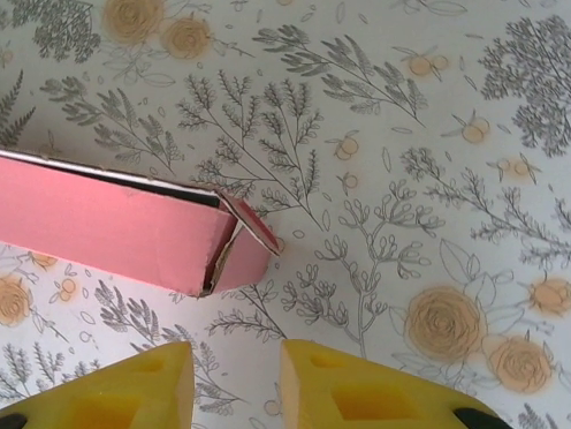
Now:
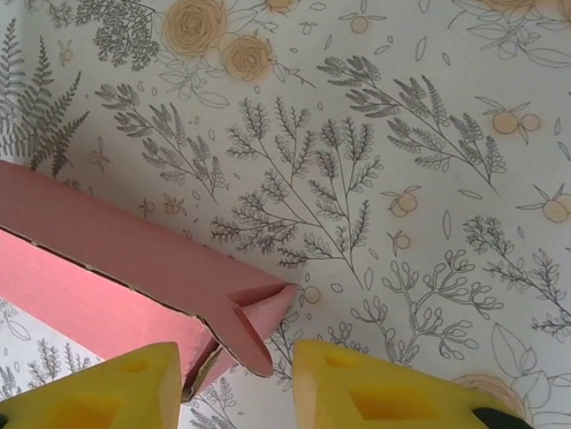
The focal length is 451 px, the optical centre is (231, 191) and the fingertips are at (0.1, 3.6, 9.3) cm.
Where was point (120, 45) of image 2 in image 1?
[61, 41]
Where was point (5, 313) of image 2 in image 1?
out of view
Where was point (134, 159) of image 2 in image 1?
[87, 146]
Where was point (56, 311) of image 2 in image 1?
[64, 239]
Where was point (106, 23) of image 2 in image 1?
[44, 22]
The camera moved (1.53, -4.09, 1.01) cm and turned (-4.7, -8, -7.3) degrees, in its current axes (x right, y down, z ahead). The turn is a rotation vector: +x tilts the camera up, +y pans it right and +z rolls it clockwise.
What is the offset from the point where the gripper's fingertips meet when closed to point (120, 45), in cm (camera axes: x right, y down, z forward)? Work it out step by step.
In image 1: (61, 41)
Lens distortion: small
With the camera's turn undone = (61, 41) rotated by (4.7, 8, 7.3) degrees = (148, -11)
Disparity in y = -11 - 45 = -56 px
Pixels from centre = -11 - 191 = -202 px
Depth = (focal length × move down - pixels from centre × move ahead) / disparity = (451 × (-4.09) - (-202) × 1.01) / (-56) = (-1844.59 - (-204.02)) / (-56) = -1640.57 / (-56) = 29.3 cm
Right of the camera = (x - centre x) × depth / focal length = (120 - 231) × 29.3 / 451 = -7.2 cm
Down from the camera = (y - centre y) × depth / focal length = (45 - 191) × 29.3 / 451 = -9.5 cm
Offset = (right, down, depth) - fingertips = (-7.2, -9.5, 29.3) - (0.1, 3.6, 9.3) = (-7.3, -13.1, 20.0) cm
Between the fingers? no
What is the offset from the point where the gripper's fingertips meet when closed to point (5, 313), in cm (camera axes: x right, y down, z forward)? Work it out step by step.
In image 1: out of view, so can't triangulate
Estimated depth ≈ 30.4 cm
Right of the camera ≈ -15.4 cm
Down from the camera ≈ 8.3 cm
Offset = (right, down, depth) - fingertips = (-15.4, 8.3, 30.4) - (0.1, 3.6, 9.3) = (-15.5, 4.7, 21.1) cm
Between the fingers? no
